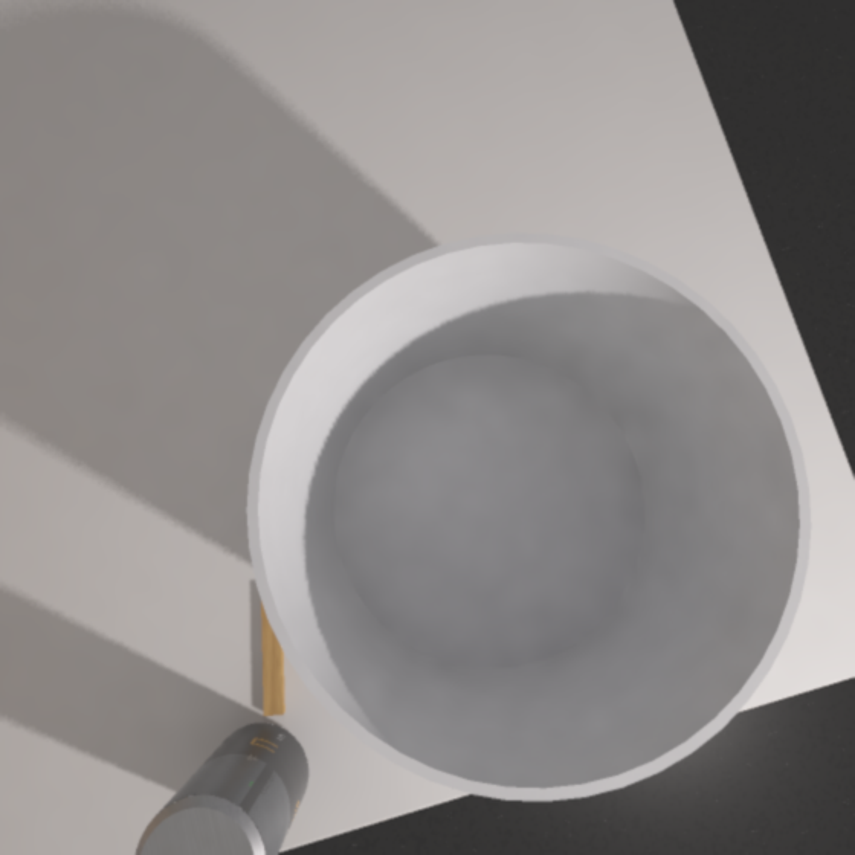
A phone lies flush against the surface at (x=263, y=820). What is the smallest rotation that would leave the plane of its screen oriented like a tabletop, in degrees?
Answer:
90
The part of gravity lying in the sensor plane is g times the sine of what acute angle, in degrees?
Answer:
8
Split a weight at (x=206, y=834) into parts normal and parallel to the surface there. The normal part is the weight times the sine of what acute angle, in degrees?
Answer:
90
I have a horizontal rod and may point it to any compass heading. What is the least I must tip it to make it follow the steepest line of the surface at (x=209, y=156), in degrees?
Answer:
0
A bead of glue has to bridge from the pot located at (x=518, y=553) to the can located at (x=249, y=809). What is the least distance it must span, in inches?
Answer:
3
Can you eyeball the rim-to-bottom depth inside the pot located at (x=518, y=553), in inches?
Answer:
7
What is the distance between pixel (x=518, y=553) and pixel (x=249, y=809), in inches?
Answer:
9
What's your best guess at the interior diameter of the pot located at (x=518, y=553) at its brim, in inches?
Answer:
9
